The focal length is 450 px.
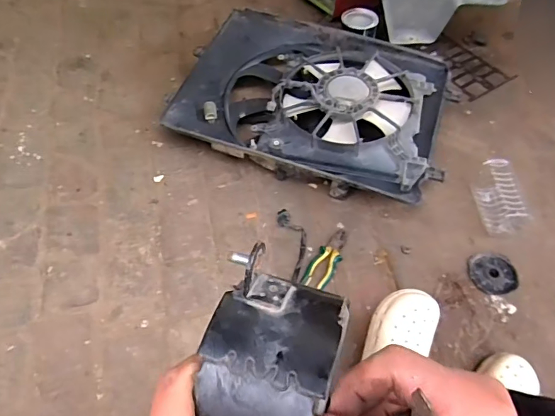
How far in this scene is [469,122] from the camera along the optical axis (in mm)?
1224

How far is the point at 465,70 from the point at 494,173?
0.48 metres

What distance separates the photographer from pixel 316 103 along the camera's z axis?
3.420 feet

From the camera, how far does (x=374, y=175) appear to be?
3.310 ft

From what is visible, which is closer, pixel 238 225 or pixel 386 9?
pixel 238 225

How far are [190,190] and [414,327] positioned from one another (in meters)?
0.57

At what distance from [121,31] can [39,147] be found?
1.623 feet

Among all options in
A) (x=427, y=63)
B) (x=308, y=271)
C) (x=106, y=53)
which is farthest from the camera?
(x=106, y=53)

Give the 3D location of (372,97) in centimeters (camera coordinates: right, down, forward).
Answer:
(21.9, -25.6, 104.4)

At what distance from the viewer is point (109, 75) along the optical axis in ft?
4.13

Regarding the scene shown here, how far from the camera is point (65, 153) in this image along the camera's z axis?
3.562ft

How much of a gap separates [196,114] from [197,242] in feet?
1.08

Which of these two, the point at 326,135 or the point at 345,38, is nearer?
the point at 326,135

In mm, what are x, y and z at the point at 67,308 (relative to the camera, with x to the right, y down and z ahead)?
(-407, 195, 875)

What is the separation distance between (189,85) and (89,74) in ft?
1.10

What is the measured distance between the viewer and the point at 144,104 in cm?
119.3

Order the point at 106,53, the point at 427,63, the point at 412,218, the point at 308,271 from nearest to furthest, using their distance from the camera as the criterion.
1. the point at 308,271
2. the point at 412,218
3. the point at 427,63
4. the point at 106,53

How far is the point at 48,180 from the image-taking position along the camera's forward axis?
40.92 inches

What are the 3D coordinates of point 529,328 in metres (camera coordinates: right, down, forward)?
(0.498, 0.240, 0.894)

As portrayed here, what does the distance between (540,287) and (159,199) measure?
834mm

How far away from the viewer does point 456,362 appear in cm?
86.5

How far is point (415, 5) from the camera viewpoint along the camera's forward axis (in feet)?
4.07

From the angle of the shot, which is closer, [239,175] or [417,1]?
[239,175]
